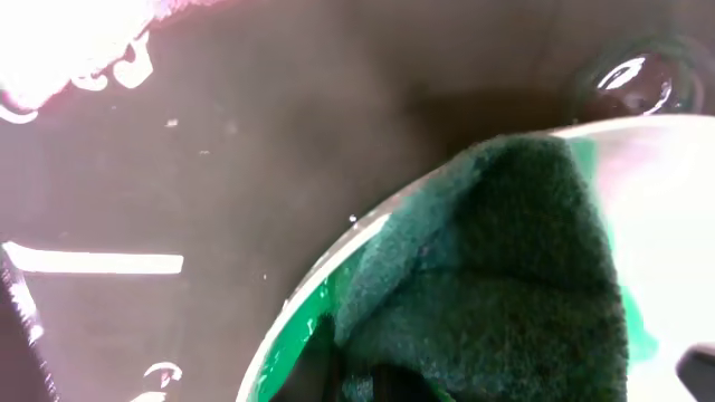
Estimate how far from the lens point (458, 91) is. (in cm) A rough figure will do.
8 cm
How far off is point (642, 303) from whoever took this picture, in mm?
126 mm
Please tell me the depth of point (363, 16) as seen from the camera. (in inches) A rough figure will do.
3 in
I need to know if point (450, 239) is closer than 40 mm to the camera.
no
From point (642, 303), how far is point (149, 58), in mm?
164 mm
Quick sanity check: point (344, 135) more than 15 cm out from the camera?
no
